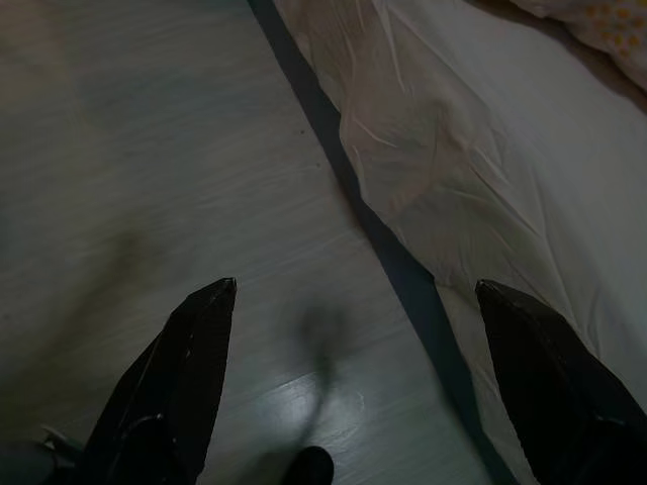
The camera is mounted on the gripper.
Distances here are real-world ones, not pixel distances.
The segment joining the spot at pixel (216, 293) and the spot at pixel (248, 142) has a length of 0.78 metres.
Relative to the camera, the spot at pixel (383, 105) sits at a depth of 0.42 metres.
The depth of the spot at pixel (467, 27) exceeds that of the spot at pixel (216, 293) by 0.26 metres.
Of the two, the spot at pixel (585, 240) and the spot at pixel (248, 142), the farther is the spot at pixel (248, 142).
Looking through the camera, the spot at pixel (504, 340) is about 0.10 metres away.
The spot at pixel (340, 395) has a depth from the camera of 0.64 metres.
